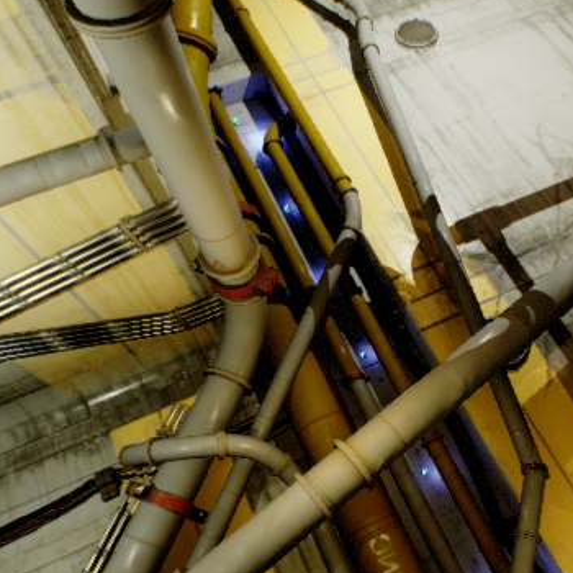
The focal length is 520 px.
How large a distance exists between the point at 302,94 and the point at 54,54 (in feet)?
20.9

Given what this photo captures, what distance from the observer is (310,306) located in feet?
23.4

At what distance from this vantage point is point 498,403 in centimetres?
602

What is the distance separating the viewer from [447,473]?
6.01 metres

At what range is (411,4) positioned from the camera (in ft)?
36.2

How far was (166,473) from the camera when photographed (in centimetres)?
586

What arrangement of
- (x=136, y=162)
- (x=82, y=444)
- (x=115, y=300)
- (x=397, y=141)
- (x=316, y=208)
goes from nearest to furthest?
1. (x=136, y=162)
2. (x=115, y=300)
3. (x=82, y=444)
4. (x=397, y=141)
5. (x=316, y=208)

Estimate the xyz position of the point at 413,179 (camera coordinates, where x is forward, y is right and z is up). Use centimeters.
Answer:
(802, 194, 158)

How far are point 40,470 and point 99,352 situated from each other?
1679mm

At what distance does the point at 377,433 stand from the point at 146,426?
10.8ft

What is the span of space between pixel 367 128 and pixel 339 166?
132cm

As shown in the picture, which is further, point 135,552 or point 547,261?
point 547,261

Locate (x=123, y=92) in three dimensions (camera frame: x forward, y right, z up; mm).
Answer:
(4092, -1058, 1274)

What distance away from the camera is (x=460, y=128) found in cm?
908

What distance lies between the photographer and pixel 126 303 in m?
6.41

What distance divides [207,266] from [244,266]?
391 millimetres

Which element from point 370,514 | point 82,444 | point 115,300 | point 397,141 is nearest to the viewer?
point 370,514

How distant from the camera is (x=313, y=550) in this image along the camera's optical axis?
18.9 ft

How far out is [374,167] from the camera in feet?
29.1

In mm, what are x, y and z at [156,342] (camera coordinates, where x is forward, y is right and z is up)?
(7181, -1641, -783)

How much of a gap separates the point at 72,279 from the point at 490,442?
502 centimetres

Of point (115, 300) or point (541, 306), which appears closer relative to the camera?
point (541, 306)

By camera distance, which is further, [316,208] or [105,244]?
[316,208]
